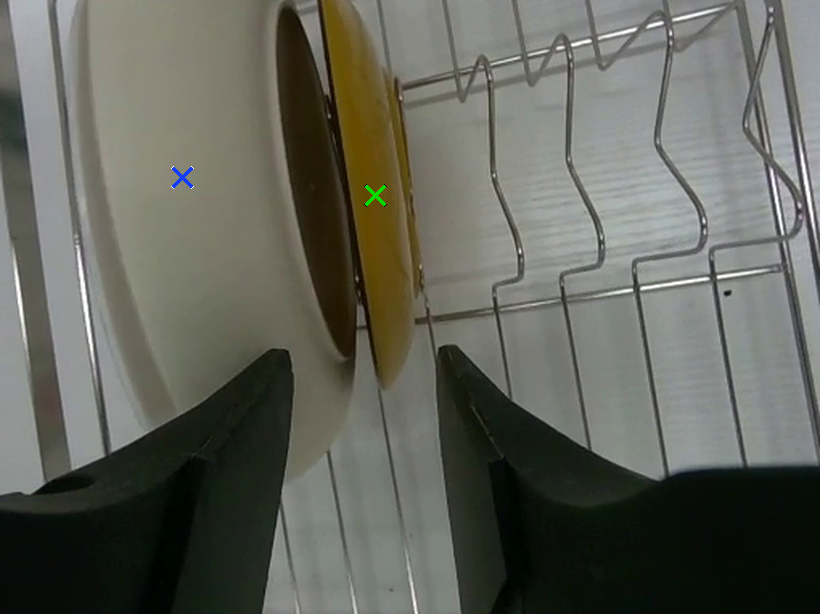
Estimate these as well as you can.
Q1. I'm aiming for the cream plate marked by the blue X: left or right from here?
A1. left

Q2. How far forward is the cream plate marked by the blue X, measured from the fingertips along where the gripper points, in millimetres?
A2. 21

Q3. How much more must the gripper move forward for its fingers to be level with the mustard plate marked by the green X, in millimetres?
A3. 48

